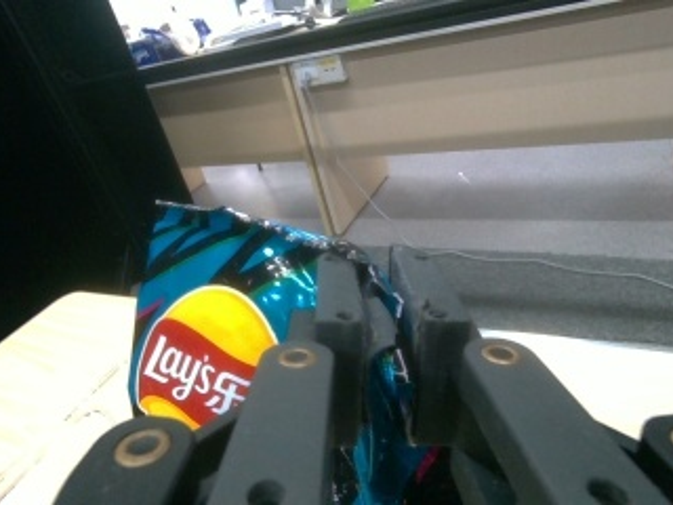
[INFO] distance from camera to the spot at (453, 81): 128 cm.
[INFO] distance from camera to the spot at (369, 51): 131 cm.
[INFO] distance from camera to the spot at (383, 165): 206 cm.
